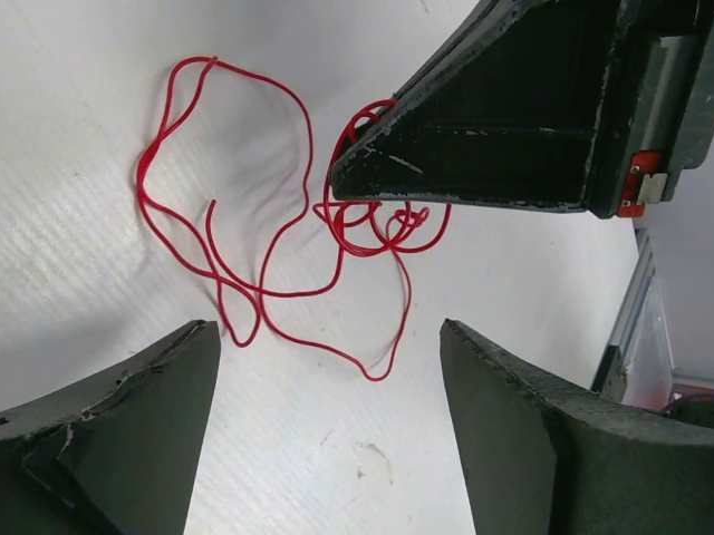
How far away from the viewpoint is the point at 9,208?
14.3cm

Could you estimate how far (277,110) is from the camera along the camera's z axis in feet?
0.716

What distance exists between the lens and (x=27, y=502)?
0.055 meters

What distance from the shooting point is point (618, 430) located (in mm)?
67

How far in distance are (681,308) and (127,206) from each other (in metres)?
0.809

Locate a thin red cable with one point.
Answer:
[223,239]

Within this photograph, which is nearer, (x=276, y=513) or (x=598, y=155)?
(x=598, y=155)

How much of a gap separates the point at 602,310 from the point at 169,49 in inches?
20.60

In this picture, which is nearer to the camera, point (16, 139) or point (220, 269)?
point (16, 139)

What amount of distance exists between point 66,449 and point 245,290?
0.473 ft

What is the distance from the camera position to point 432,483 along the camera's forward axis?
308 mm

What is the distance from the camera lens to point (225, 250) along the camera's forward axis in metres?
0.199

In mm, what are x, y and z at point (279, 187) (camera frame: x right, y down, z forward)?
(-35, -36, 219)

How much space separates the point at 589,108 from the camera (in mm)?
143

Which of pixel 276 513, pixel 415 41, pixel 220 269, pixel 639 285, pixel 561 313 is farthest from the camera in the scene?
pixel 639 285

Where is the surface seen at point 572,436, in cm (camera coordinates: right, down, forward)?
(3.0, 2.4, 6.9)

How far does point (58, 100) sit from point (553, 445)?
0.559ft

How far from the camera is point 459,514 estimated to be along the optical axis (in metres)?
0.333
